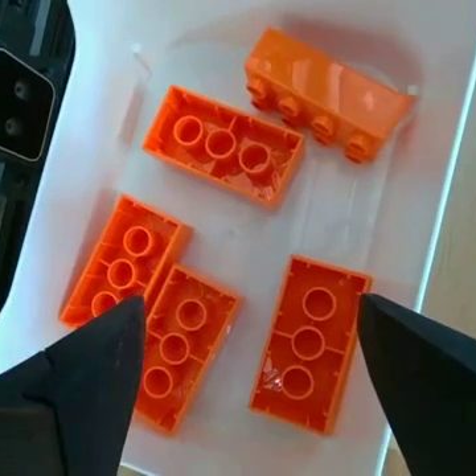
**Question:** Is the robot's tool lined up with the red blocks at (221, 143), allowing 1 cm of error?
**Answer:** no

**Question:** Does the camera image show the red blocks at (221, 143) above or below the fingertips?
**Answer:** above

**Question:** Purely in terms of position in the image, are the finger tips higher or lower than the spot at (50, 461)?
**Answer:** higher

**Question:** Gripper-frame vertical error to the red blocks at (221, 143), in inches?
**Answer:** up: 1 in

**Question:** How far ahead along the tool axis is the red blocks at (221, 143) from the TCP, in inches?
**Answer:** 4 in

